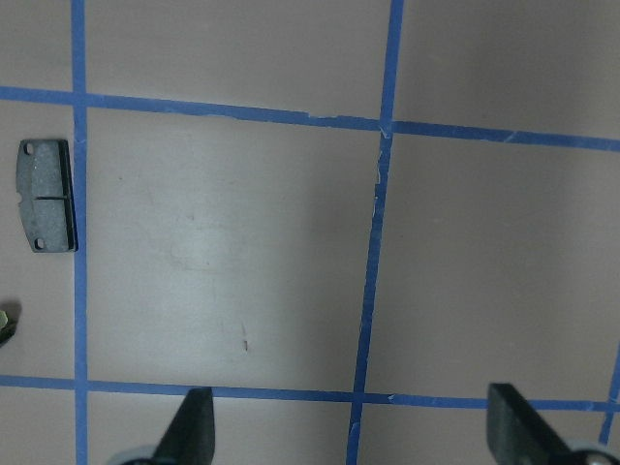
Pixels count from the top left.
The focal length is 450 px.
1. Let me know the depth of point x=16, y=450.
15.6 in
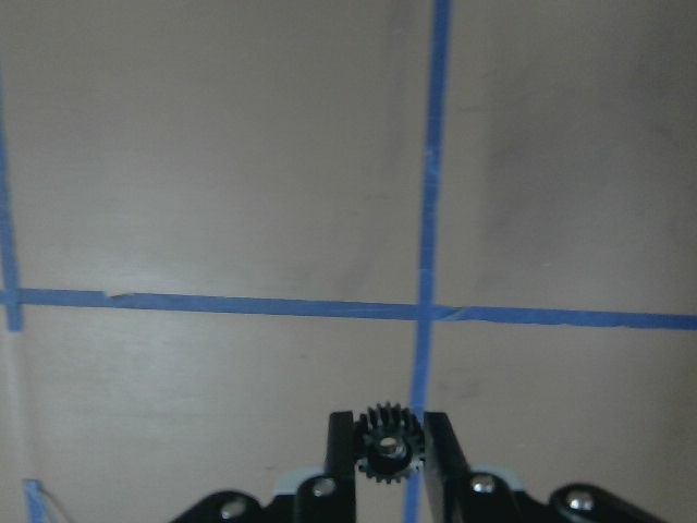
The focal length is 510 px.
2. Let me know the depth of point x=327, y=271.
11.9 in
